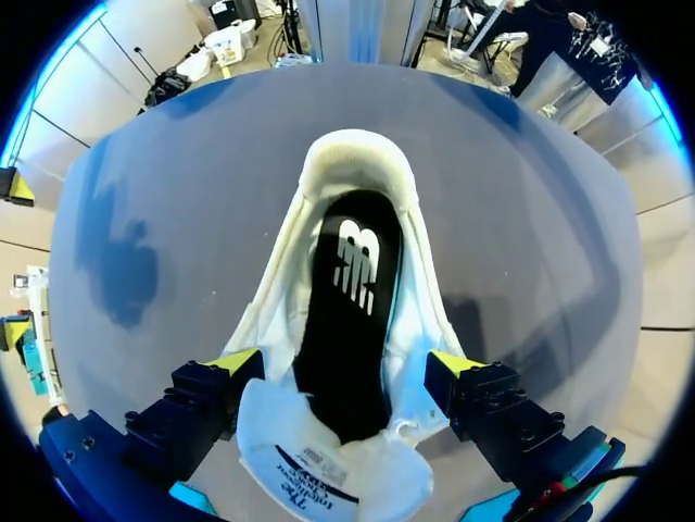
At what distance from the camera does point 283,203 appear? 20.1 cm.
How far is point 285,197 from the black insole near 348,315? 12.4 cm.
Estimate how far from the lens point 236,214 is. 20.1 cm.
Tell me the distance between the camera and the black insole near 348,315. 15.1 cm.
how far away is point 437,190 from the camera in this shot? 20.1 cm.
